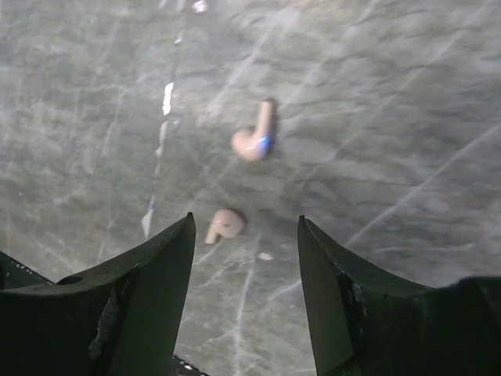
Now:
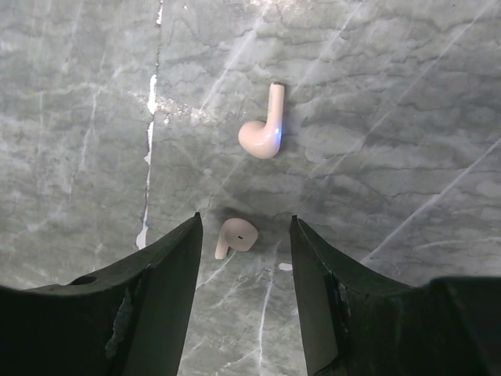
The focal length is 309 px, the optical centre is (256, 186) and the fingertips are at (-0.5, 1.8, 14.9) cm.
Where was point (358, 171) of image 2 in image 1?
[329, 180]
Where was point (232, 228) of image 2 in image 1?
[222, 218]
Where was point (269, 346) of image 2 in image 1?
[247, 327]
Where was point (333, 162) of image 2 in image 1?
[309, 170]
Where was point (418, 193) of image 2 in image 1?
[377, 204]
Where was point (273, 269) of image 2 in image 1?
[254, 257]
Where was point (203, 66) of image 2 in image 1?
[210, 81]
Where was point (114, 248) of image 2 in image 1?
[123, 226]
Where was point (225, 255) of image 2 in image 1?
[215, 241]
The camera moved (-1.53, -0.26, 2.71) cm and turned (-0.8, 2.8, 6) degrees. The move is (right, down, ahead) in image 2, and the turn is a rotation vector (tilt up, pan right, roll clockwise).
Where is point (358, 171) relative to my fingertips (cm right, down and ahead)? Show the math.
In image 1: (329, 180)
Lens distortion: small
With the camera's turn undone = (329, 180) rotated by (0.8, -2.8, -6) degrees = (312, 169)
Parallax in x = 312 - 358 = -46 px
Pixels from centre = 312 - 256 = 56 px
Depth = (focal length · move right - pixels from centre · move ahead) / parallax = (309 · (-1.53) - 56 · 2.71) / (-46) = (-472.77 - 151.76) / (-46) = -624.53 / (-46) = 13.6 cm
Right of the camera = (x - centre x) · depth / focal length = (358 - 256) · 13.6 / 309 = 4.5 cm
Down from the camera = (y - centre y) · depth / focal length = (171 - 186) · 13.6 / 309 = -0.7 cm
Offset = (right, down, depth) - fingertips = (4.5, -0.7, 13.6) - (-0.5, 1.8, 14.9) = (5.0, -2.5, -1.3) cm
Is that point where the fingertips would close? no
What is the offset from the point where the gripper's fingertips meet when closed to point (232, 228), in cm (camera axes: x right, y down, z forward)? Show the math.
In image 1: (222, 218)
Lens distortion: small
With the camera's turn undone = (222, 218) rotated by (0.8, -2.8, -6) degrees = (210, 218)
Parallax in x = 210 - 232 = -22 px
Pixels from centre = 210 - 256 = -46 px
Depth = (focal length · move right - pixels from centre · move ahead) / parallax = (309 · (-1.53) - (-46) · 2.71) / (-22) = (-472.77 - (-124.66)) / (-22) = -348.11 / (-22) = 15.8 cm
Right of the camera = (x - centre x) · depth / focal length = (232 - 256) · 15.8 / 309 = -1.2 cm
Down from the camera = (y - centre y) · depth / focal length = (228 - 186) · 15.8 / 309 = 2.1 cm
Offset = (right, down, depth) - fingertips = (-1.2, 2.1, 15.8) - (-0.5, 1.8, 14.9) = (-0.7, 0.3, 0.9) cm
Is that point where the fingertips would close? yes
